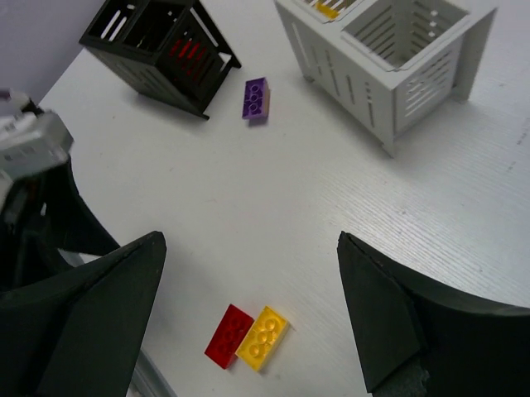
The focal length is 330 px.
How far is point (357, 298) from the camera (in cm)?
12.1
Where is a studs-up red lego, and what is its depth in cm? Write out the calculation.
Pixel: (236, 322)
Endpoints: (216, 363), (242, 312)
Span in pixels = √((242 − 216)² + (363 − 312)²) = 57 px
Physical span ≈ 6.3 cm
Depth = focal length × physical span ÷ span in pixels = 330 × 6.3 ÷ 57 = 36.5 cm
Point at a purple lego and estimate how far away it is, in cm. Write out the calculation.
Pixel: (257, 88)
Endpoints: (244, 98), (269, 98)
Span in pixels = 269 − 244 = 25 px
Physical span ≈ 3.7 cm
Depth = focal length × physical span ÷ span in pixels = 330 × 3.7 ÷ 25 = 48.8 cm
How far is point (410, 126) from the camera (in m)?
0.380
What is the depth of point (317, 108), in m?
0.445
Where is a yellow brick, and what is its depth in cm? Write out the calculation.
Pixel: (266, 334)
Endpoints: (246, 362), (279, 314)
Span in pixels = √((279 − 246)² + (362 − 314)²) = 58 px
Physical span ≈ 6.2 cm
Depth = focal length × physical span ÷ span in pixels = 330 × 6.2 ÷ 58 = 35.3 cm
